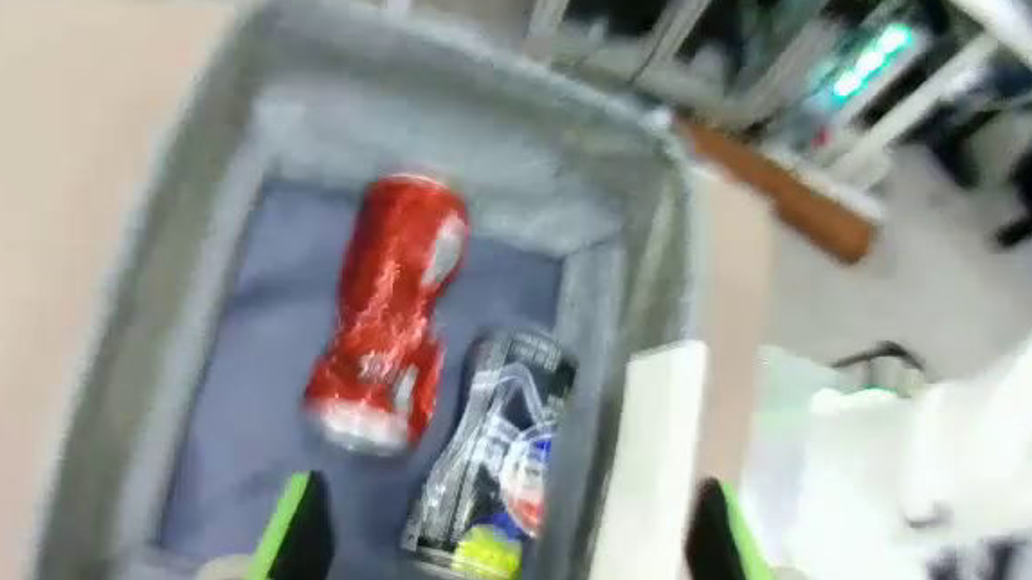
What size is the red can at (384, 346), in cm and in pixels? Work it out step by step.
True span ≈ 12.6 cm
Endpoints: (355, 450), (433, 180)
Span in pixels = √((433 - 355)² + (450 - 180)²) = 281 px
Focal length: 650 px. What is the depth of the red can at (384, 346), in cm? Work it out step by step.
Depth = focal length × true span / span in pixels = 650 × 12.6 / 281 = 29.1 cm
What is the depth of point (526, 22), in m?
1.432
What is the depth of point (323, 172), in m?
0.327
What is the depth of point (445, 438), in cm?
28.0
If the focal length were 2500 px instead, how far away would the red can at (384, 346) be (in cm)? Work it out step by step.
Depth = focal length × true span / span in pixels = 2500 × 12.6 / 281 = 112.1 cm
